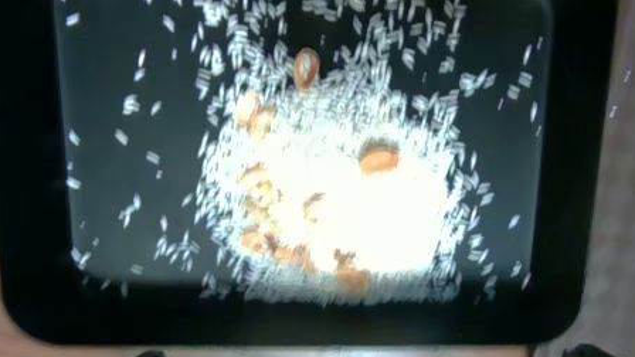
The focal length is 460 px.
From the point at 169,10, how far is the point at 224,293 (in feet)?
0.480

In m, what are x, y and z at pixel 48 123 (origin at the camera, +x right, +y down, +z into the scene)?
(-0.131, -0.026, 0.241)

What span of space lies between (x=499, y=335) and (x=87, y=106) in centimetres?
23.8

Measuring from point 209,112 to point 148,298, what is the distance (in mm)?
105

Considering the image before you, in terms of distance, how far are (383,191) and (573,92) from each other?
0.350ft

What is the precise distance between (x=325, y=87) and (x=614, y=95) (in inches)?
6.02

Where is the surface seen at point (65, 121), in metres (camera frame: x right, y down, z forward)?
(-0.125, -0.028, 0.245)

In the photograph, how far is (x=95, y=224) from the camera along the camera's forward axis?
0.251 m

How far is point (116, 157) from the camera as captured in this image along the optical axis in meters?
0.246

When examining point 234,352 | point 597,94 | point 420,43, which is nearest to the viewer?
point 597,94

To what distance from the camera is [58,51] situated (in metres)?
0.241

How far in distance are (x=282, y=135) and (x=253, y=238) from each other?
0.185 ft

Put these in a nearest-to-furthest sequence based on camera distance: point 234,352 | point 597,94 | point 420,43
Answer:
point 597,94 < point 420,43 < point 234,352

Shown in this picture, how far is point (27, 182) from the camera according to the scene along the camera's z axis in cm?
23.2

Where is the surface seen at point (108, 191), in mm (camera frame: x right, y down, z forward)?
(-107, 7, 249)

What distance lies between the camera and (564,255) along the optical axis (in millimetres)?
223

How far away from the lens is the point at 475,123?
9.33 inches

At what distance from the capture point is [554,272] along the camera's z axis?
0.231m

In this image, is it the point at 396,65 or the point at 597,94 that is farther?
the point at 396,65

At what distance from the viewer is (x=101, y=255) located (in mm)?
253

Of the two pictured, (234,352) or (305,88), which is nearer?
(305,88)

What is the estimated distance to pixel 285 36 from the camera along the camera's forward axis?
23.6cm
